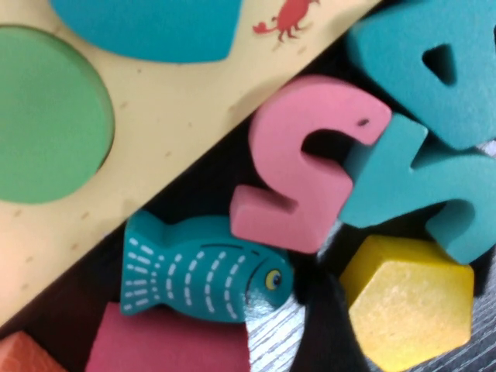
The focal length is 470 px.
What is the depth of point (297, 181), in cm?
10.0
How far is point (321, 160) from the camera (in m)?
0.106
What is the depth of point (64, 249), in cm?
10.8
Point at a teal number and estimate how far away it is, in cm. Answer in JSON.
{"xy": [433, 115], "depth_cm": 9.7}
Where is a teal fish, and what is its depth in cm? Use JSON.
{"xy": [205, 274], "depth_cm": 10.6}
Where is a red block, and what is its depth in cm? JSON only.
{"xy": [163, 346], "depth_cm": 11.0}
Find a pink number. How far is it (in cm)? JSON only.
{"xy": [306, 166], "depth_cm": 9.9}
